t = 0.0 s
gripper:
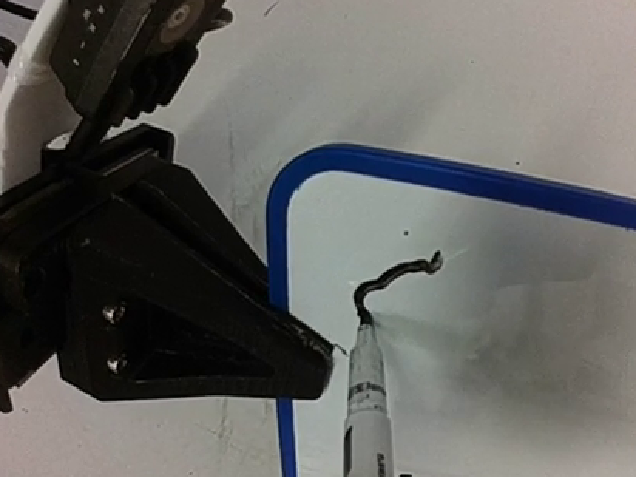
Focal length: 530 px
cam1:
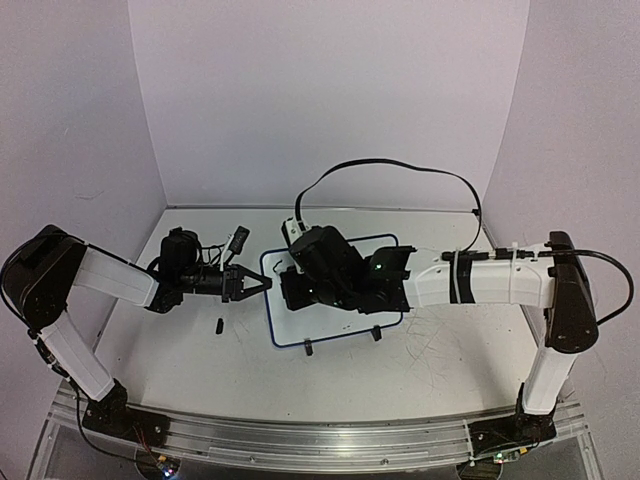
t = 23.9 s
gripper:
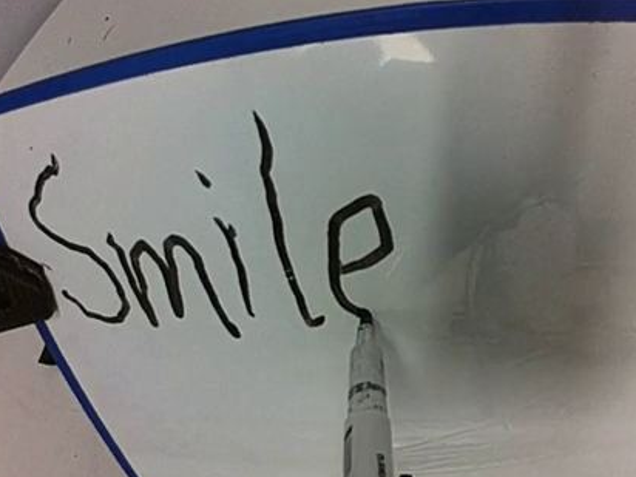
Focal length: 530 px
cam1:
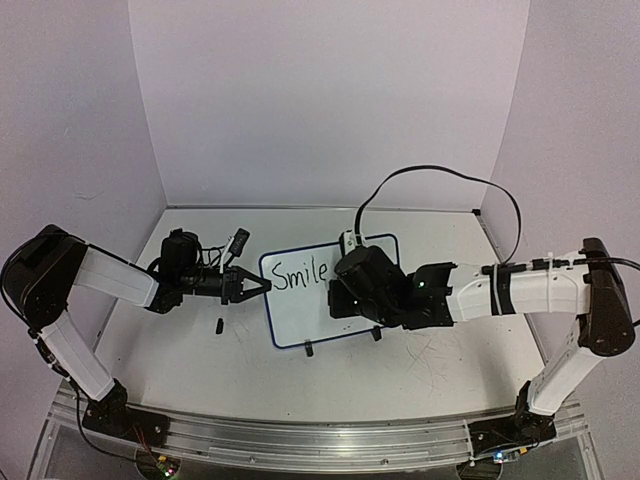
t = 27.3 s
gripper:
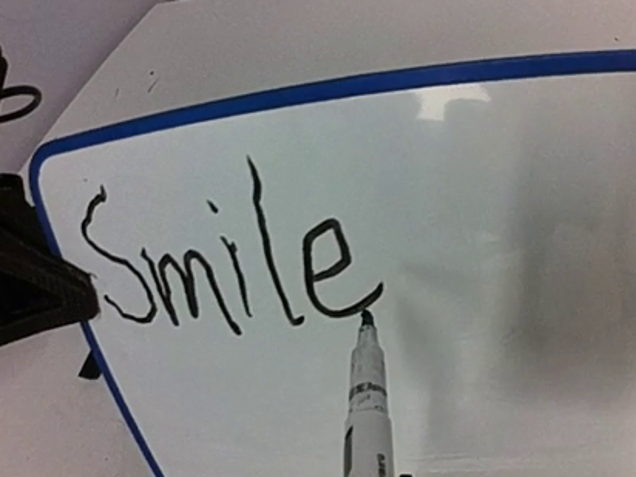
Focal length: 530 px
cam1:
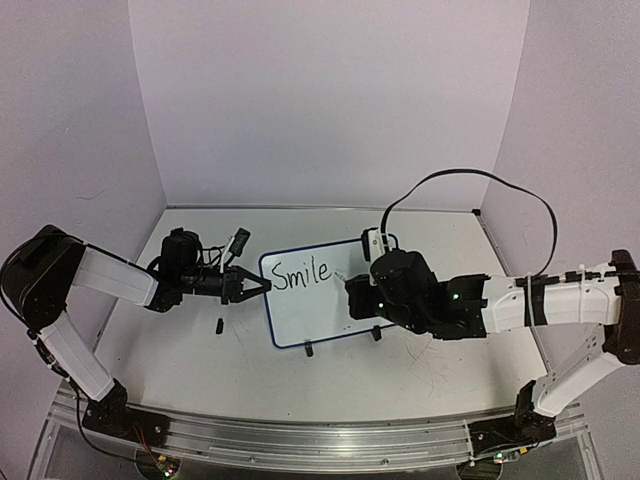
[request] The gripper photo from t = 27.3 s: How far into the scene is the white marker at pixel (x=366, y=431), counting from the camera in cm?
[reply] 10.3 centimeters.
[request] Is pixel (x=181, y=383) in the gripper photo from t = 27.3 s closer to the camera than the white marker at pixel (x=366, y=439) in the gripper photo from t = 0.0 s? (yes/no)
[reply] No.
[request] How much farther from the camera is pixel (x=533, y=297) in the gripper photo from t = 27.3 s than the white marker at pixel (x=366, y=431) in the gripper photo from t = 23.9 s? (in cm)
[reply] 4.5 centimeters.
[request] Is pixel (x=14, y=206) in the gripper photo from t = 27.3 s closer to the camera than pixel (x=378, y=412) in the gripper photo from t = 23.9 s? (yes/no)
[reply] No.
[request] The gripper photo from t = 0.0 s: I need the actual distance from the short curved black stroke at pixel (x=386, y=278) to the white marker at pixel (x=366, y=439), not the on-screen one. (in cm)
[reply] 4.6 centimeters.
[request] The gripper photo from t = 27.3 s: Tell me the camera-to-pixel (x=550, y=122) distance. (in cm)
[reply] 12.6 centimeters.
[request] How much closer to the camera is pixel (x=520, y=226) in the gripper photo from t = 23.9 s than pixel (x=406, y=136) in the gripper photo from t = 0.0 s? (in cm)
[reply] 26.0 centimeters.
